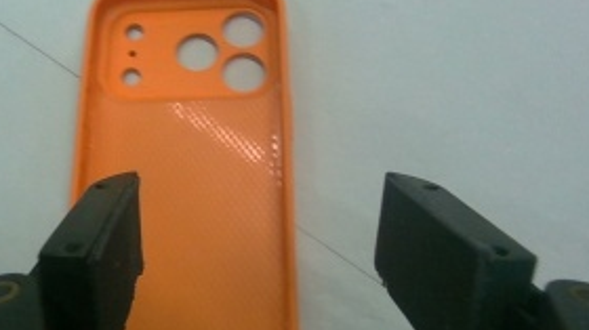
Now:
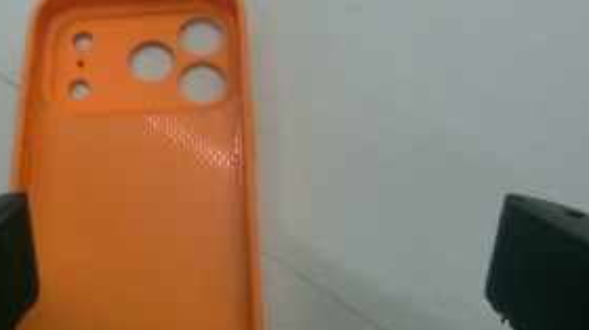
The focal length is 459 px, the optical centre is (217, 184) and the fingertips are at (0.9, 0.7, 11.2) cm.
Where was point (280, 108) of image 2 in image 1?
[316, 97]
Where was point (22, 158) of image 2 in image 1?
[82, 140]
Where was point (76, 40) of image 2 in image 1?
[128, 32]
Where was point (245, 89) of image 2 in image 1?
[283, 79]
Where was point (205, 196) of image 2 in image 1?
[246, 176]
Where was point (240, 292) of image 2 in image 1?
[277, 263]
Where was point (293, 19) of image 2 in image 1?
[328, 15]
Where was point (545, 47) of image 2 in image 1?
[567, 44]
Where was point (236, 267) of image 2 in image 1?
[273, 240]
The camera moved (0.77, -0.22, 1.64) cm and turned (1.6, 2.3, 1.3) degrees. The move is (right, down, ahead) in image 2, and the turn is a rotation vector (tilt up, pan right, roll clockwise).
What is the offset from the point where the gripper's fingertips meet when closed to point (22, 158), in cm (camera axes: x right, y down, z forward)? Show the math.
In image 1: (82, 140)
Lens distortion: small
With the camera's turn undone = (82, 140) rotated by (-1.6, -2.3, -1.3) degrees = (61, 156)
Shift in x = 61 - 22 = 39 px
Pixels from centre = 61 - 217 = -156 px
Depth = (focal length * move right - pixels from centre * move ahead) / shift = (459 * 0.77 - (-156) * 1.64) / 39 = (353.43 - (-255.84)) / 39 = 609.27 / 39 = 15.6 cm
Right of the camera = (x - centre x) * depth / focal length = (22 - 217) * 15.6 / 459 = -6.6 cm
Down from the camera = (y - centre y) * depth / focal length = (158 - 184) * 15.6 / 459 = -0.9 cm
Offset = (right, down, depth) - fingertips = (-6.6, -0.9, 15.6) - (0.9, 0.7, 11.2) = (-7.5, -1.6, 4.4) cm
Would closing now pinch that exact spot? no
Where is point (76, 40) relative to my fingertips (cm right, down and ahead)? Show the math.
In image 1: (128, 32)
Lens distortion: small
With the camera's turn undone = (128, 32) rotated by (-1.6, -2.3, -1.3) degrees = (106, 47)
Shift in x = 106 - 76 = 30 px
Pixels from centre = 106 - 217 = -111 px
Depth = (focal length * move right - pixels from centre * move ahead) / shift = (459 * 0.77 - (-111) * 1.64) / 30 = (353.43 - (-182.04)) / 30 = 535.47 / 30 = 17.8 cm
Right of the camera = (x - centre x) * depth / focal length = (76 - 217) * 17.8 / 459 = -5.5 cm
Down from the camera = (y - centre y) * depth / focal length = (40 - 184) * 17.8 / 459 = -5.6 cm
Offset = (right, down, depth) - fingertips = (-5.5, -5.6, 17.8) - (0.9, 0.7, 11.2) = (-6.4, -6.3, 6.6) cm
Would closing now pinch that exact spot? no
